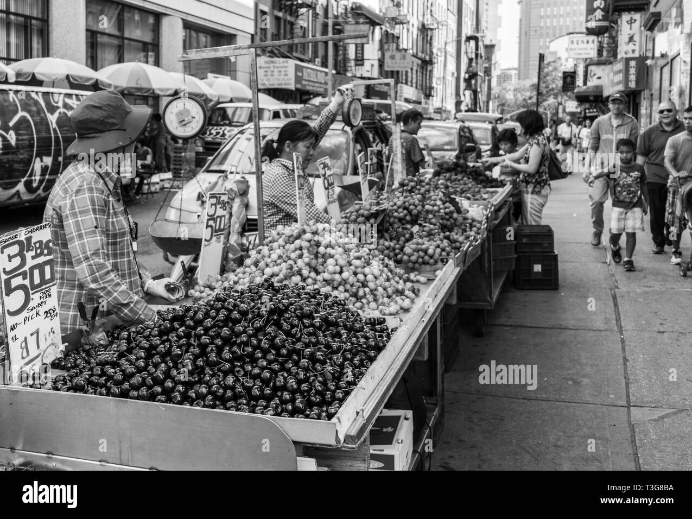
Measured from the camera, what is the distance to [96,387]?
268 cm

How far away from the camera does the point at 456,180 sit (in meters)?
9.07

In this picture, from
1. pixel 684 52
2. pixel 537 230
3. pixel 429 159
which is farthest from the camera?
pixel 684 52

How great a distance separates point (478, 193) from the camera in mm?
8465

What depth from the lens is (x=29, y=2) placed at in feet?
62.1

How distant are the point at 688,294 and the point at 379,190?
3.94 metres

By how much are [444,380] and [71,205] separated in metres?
3.31

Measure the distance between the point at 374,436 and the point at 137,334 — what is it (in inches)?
45.6

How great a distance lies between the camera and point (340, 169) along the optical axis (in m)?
9.86

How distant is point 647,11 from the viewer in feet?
82.5

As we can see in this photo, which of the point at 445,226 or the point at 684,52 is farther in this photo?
the point at 684,52

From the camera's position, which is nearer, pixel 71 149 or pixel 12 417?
pixel 12 417

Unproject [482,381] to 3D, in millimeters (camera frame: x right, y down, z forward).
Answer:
(1090, 976, 5943)

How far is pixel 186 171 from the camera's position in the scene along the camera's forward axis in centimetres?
1820

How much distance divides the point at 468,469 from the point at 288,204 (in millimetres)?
2450

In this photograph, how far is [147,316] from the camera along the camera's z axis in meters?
3.50

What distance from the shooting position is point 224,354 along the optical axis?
2.89 metres

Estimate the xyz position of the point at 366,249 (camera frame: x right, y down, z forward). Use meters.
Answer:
(0.13, -0.06, 4.71)

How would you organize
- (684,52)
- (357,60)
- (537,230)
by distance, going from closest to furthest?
(537,230)
(684,52)
(357,60)

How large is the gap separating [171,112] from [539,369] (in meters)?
4.82

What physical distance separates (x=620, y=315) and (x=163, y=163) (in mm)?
16666

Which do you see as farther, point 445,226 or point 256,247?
point 445,226

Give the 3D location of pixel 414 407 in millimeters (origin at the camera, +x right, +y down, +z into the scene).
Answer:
(370, 803, 4034)
